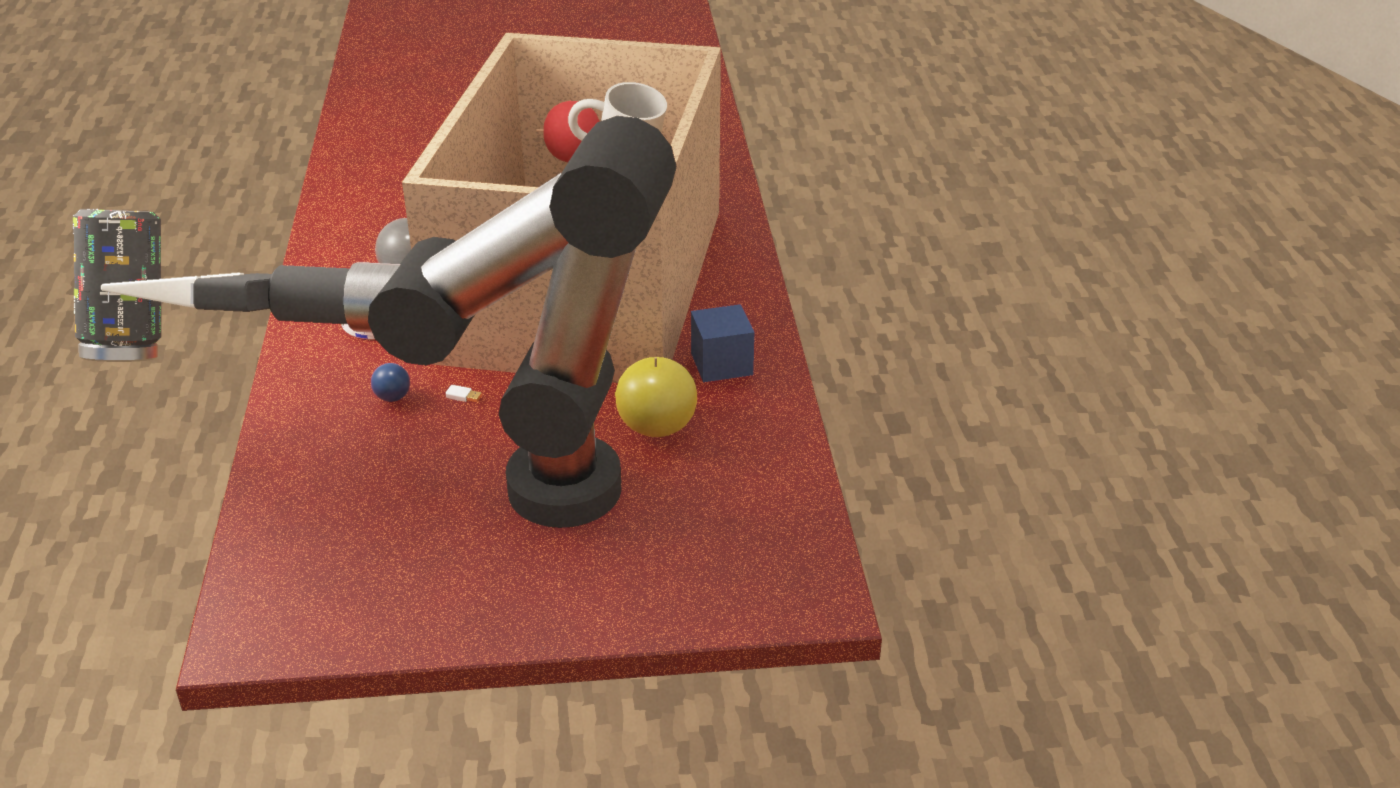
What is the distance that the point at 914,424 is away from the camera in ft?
9.175

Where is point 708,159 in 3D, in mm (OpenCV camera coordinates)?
(10, -274, 1696)

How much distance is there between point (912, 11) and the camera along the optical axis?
446.2cm

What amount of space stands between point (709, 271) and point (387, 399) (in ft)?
1.407

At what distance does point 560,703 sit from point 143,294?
43.98 inches

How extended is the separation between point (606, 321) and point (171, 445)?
5.789 ft

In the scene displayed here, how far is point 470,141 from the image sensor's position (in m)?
1.602

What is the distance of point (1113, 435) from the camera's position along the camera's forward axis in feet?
9.086

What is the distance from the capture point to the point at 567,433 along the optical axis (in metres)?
1.292

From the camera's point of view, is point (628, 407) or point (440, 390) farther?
point (440, 390)

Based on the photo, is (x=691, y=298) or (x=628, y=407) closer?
(x=628, y=407)

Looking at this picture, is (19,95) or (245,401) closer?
(245,401)

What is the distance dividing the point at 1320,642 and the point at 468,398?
154.1cm

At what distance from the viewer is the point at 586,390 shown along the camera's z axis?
128.9 centimetres

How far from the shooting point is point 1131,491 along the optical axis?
2.637 m

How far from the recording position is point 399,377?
4.893 feet

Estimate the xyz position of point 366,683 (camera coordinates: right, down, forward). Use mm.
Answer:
(-279, 242, 1216)
